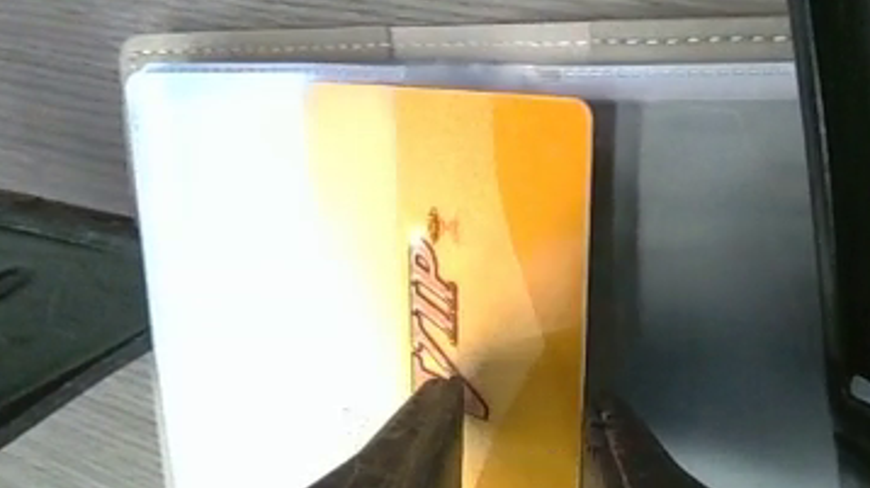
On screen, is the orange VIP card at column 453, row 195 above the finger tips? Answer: yes
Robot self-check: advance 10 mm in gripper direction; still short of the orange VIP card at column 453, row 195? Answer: yes
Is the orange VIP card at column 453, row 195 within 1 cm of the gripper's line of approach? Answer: no
